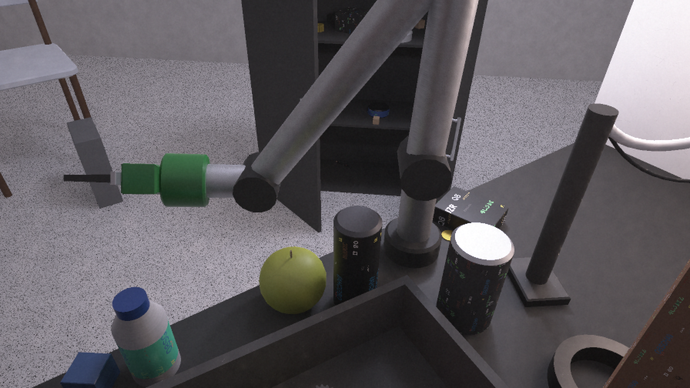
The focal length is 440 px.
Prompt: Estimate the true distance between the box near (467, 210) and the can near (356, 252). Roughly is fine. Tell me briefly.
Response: Straight line: 10 in.

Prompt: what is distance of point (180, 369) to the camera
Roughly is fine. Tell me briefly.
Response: Looks like 19 in.

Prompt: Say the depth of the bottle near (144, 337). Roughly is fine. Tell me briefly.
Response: Approximately 16 in.

